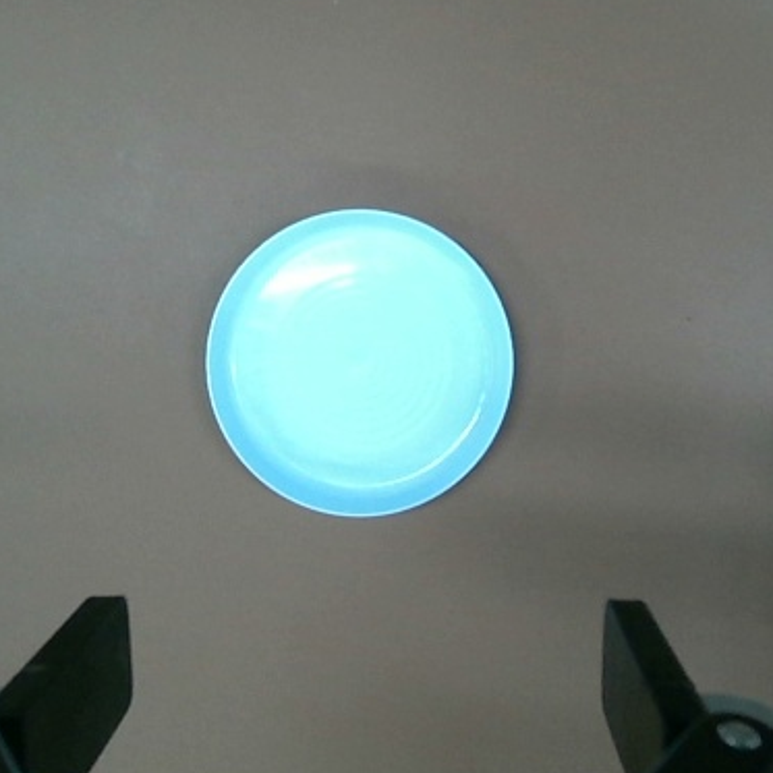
| lens-to-blue plate distance (cm) | 50 |
| true width of the blue plate (cm) | 19 |
